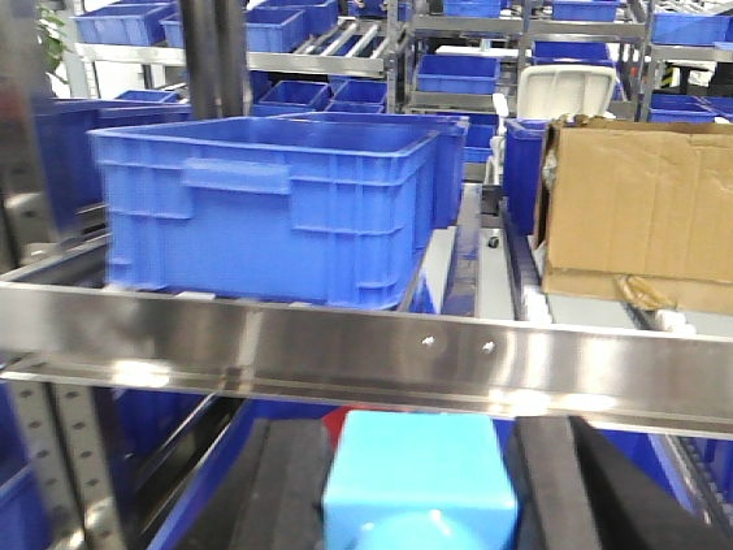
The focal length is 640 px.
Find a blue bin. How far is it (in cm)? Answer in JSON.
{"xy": [269, 194], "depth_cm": 63.5}
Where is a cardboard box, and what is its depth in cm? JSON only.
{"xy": [706, 217], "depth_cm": 67.8}
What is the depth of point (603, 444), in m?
0.104
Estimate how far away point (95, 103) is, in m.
1.069
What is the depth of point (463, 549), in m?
0.087
